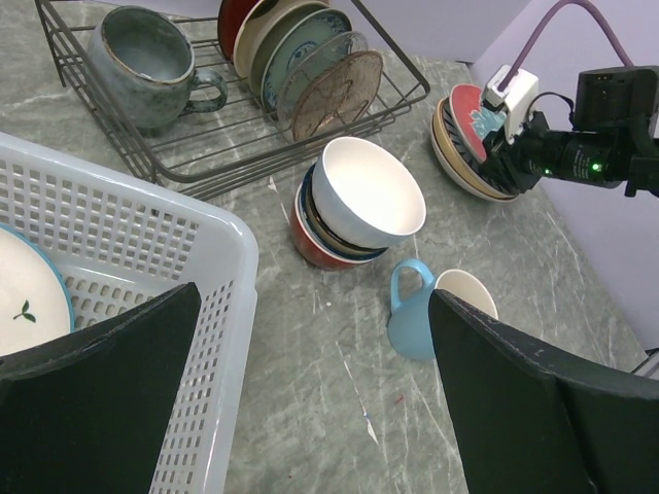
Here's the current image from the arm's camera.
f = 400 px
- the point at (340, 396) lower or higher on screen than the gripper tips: Lower.
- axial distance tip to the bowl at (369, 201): 22.3 cm.
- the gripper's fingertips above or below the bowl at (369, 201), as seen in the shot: Below.
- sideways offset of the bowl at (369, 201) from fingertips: Right: 4.5 cm.
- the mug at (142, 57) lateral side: Left.
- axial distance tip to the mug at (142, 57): 31.4 cm.
